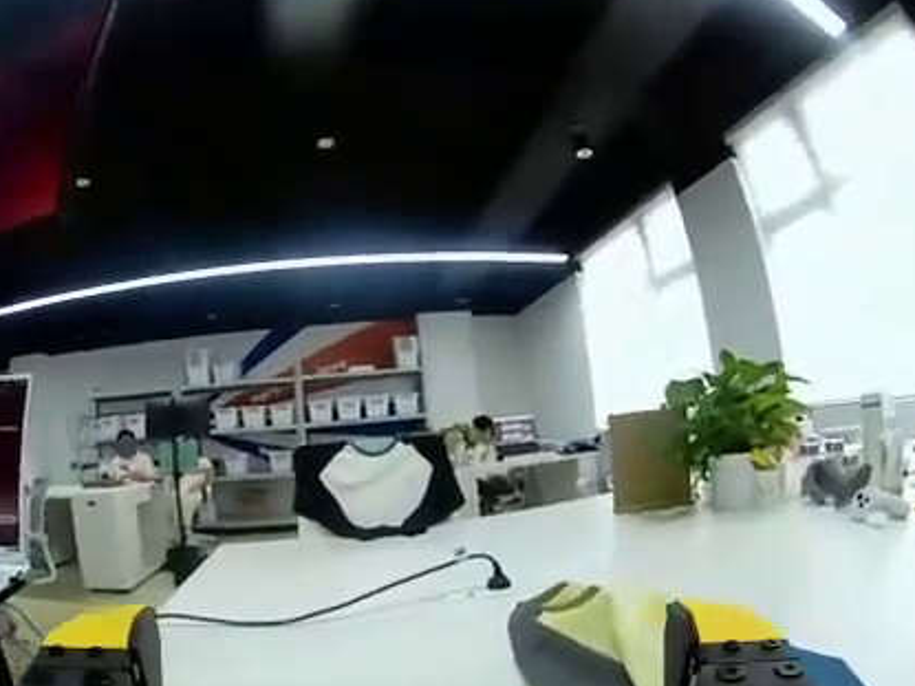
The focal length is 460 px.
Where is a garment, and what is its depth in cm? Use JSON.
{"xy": [397, 488], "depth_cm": 129.4}
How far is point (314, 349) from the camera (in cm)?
537.3
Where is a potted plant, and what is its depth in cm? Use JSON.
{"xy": [741, 409], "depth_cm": 83.6}
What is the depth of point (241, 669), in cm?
42.8
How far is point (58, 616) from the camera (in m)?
2.041
